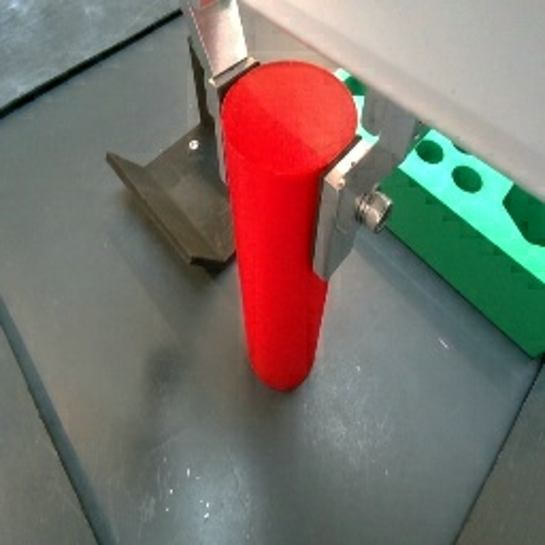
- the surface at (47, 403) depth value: 228 mm
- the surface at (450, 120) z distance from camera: 67 mm
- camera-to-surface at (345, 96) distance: 127 mm
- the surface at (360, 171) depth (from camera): 109 mm
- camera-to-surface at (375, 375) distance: 234 mm
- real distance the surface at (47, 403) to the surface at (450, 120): 265 mm
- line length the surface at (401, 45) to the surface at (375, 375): 194 mm
